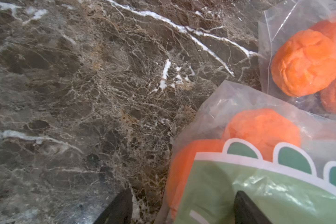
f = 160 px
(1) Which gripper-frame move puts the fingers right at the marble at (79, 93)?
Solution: 10.3 cm left / 3.1 cm up / 8.8 cm forward
